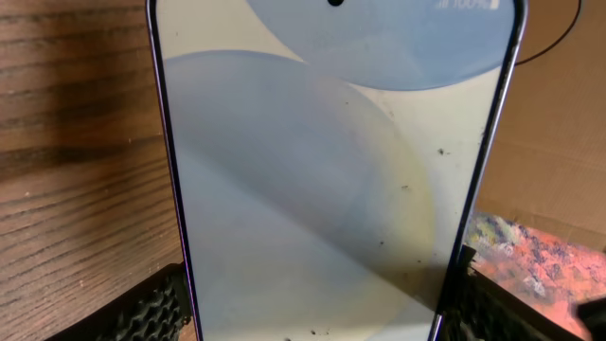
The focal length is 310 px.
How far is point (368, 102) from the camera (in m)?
0.069
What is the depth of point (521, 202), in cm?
87.4
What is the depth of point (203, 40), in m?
0.064
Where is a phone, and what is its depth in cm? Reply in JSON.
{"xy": [331, 96], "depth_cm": 6.9}
